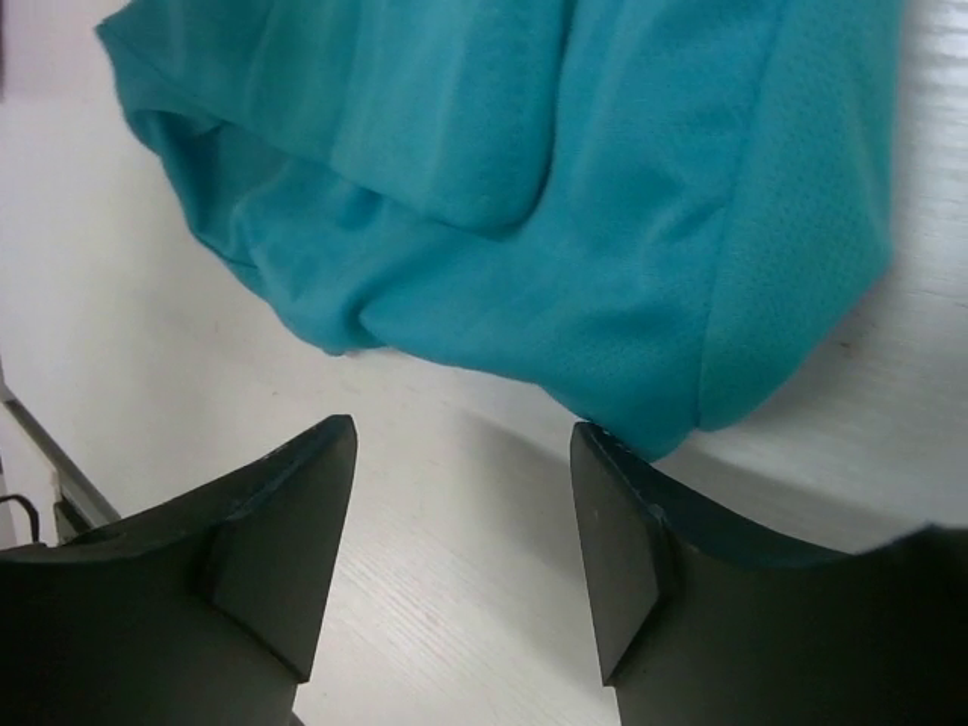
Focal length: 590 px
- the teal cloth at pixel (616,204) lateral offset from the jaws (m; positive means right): 0.033
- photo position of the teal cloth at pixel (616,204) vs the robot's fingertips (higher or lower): higher
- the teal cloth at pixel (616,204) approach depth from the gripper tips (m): 0.021
